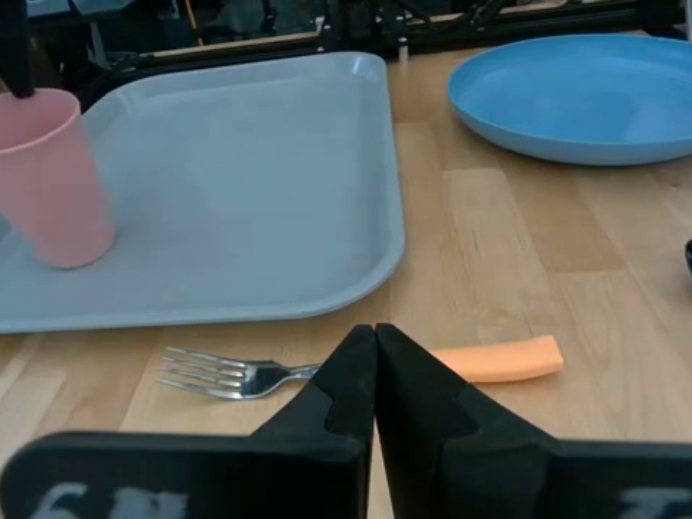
**Question:** How far is it from the fingertips to the fork at (258, 379)? A rough figure will do.
**Answer:** 15 centimetres

